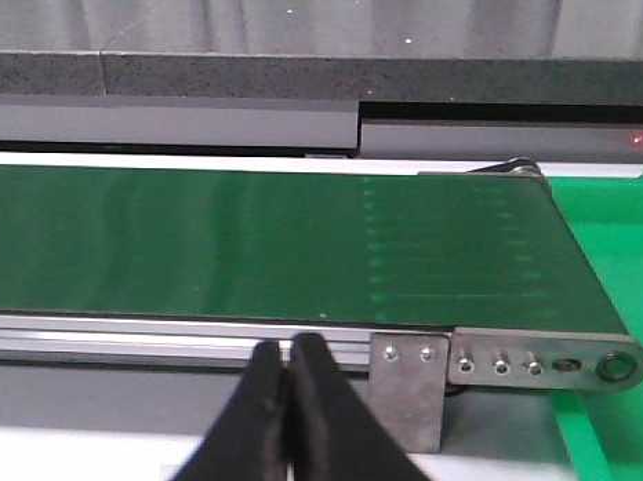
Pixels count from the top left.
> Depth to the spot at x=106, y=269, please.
13.0 inches from the camera.
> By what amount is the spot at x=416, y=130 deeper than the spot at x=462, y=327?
I'd say 12.0 inches.
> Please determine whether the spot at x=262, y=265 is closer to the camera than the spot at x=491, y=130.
Yes.
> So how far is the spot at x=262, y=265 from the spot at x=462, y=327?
Estimated: 4.0 inches.
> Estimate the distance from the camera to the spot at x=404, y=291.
Roughly 12.6 inches.
